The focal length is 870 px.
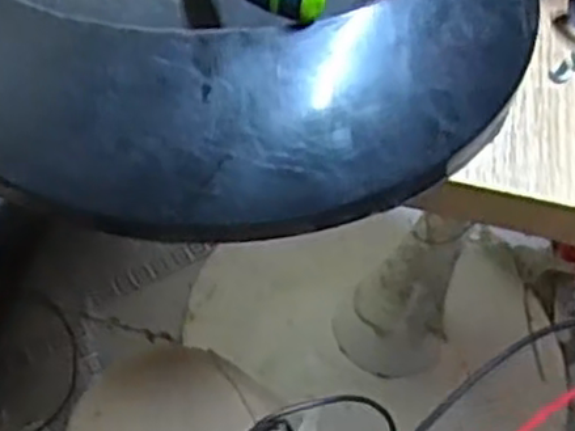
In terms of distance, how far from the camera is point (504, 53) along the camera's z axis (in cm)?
39.1

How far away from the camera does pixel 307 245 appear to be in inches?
46.00

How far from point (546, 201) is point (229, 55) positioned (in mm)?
148

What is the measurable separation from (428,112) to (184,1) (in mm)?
129

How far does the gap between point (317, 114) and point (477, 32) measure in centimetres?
8.2

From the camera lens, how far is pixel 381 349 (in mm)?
1035

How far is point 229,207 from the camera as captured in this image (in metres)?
0.348

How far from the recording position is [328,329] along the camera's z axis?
109.7cm

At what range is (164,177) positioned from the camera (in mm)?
345

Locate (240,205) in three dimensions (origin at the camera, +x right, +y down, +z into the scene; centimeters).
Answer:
(-2.0, -0.4, 34.8)

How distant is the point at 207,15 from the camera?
1.335ft

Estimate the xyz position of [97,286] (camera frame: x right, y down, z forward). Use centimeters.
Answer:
(-25.3, 9.4, 113.6)

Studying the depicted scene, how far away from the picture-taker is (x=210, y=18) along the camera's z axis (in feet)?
1.333

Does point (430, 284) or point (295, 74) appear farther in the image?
point (430, 284)

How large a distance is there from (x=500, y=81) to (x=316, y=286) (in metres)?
0.767

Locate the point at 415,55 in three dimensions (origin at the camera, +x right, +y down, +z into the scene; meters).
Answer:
(0.051, -0.066, 0.369)

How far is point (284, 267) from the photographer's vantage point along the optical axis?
1.162 meters

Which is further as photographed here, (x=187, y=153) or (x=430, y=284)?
(x=430, y=284)

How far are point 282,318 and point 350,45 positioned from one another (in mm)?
781

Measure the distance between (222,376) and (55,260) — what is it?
66.4cm
